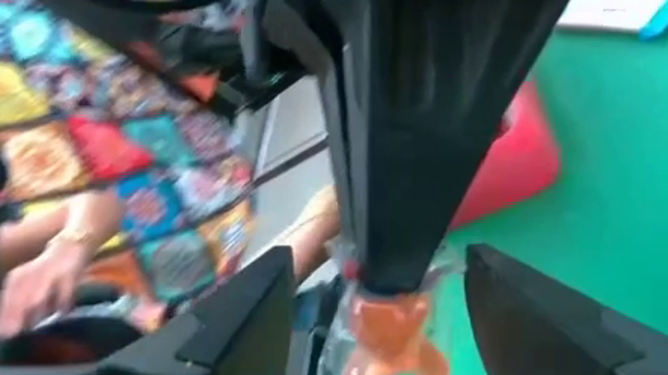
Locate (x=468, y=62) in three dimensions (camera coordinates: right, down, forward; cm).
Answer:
(2.8, -2.6, 10.0)

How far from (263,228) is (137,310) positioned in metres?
0.651

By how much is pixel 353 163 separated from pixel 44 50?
248.3 centimetres

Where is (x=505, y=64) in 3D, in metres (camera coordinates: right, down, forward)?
(0.035, -0.025, 0.100)

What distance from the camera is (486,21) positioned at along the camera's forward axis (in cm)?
9.9

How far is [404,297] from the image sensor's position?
0.107m

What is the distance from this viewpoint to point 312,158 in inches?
89.25

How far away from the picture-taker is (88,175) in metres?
2.047

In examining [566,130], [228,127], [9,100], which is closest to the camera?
[566,130]

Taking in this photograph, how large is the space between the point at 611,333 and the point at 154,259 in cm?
222.0

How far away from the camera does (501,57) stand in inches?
3.92

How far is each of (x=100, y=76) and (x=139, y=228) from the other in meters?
0.783

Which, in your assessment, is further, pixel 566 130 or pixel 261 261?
pixel 566 130

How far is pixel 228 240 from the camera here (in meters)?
2.384

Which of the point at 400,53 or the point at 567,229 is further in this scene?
the point at 567,229

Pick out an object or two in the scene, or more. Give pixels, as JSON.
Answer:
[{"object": "orange-wrapped sweet", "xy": [386, 350]}]

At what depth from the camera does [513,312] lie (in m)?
0.084

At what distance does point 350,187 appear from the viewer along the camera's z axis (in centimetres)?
11.0
